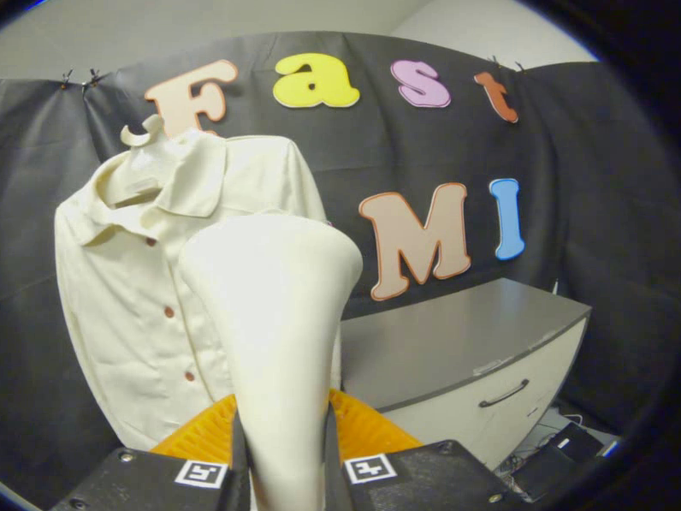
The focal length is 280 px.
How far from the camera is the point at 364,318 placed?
571 millimetres

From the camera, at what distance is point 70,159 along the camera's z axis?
0.413 meters

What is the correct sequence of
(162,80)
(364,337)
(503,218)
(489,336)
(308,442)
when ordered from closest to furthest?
(308,442) < (489,336) < (364,337) < (162,80) < (503,218)

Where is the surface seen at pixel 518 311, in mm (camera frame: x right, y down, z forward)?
(366, 116, 474)

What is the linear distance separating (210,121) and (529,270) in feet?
3.908

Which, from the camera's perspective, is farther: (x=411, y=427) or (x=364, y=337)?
(x=364, y=337)

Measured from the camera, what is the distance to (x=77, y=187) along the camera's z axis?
0.432 m

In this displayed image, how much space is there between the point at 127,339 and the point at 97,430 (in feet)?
1.181

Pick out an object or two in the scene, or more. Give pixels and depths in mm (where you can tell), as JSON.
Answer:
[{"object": "grey-topped cabinet", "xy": [461, 341], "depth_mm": 416}, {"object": "pale hanger", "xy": [145, 148]}, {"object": "drawer handle", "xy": [502, 395], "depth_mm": 346}, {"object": "cream shirt", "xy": [127, 299], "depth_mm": 269}, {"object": "cream garment steamer", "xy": [273, 316]}]

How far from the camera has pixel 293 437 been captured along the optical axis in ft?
0.277

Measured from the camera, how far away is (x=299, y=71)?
2.043ft

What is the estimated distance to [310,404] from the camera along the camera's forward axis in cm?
9.2

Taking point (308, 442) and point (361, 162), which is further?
point (361, 162)

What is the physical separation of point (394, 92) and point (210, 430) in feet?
3.004

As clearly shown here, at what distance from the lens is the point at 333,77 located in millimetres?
648

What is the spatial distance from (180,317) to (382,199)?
58.1cm

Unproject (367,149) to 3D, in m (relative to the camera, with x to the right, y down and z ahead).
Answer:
(0.081, -0.321, 0.694)

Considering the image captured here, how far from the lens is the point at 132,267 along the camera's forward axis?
10.63 inches
